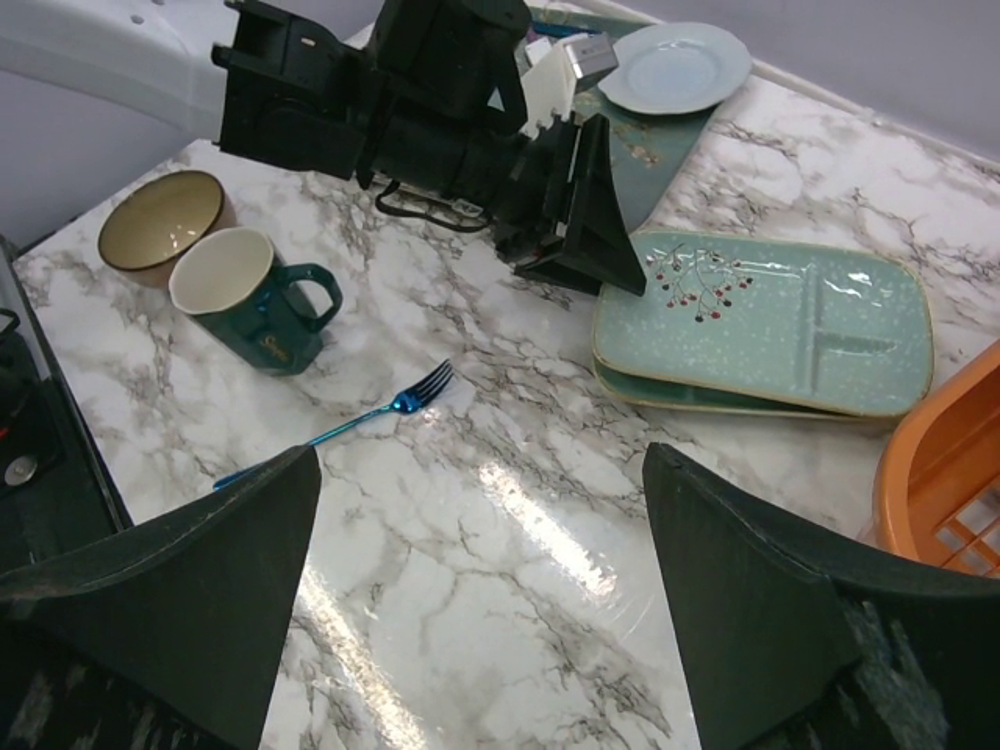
### Does the distance from the fingertips to the plate near [814, 327], in a straight line, come to more than 200 mm? Answer in JSON.
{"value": true}

### Name the horizontal side of the dark mug near [230, 285], as seen in the picture, where the gripper is. Answer in JSON.
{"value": "right"}

